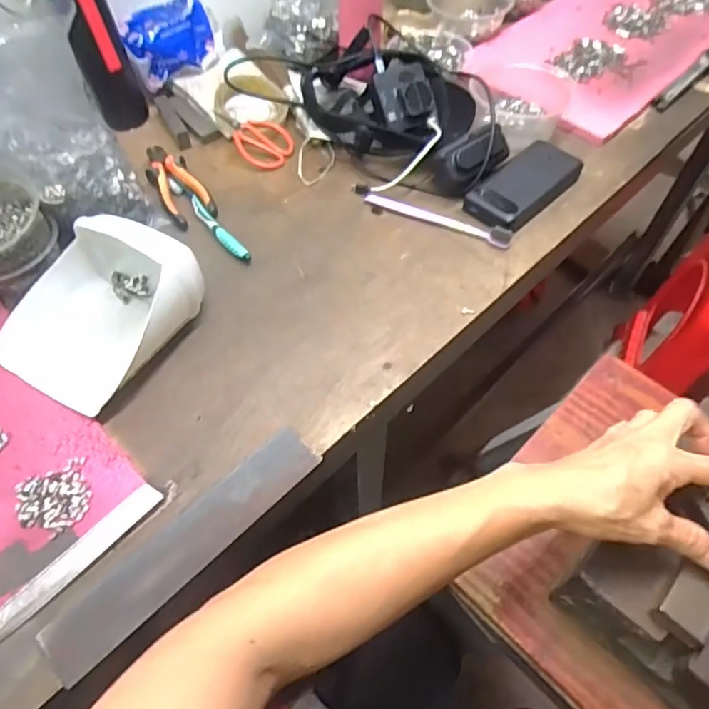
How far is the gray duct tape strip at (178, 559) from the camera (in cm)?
44.5
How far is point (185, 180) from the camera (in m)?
0.664
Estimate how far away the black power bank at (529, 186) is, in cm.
65.8
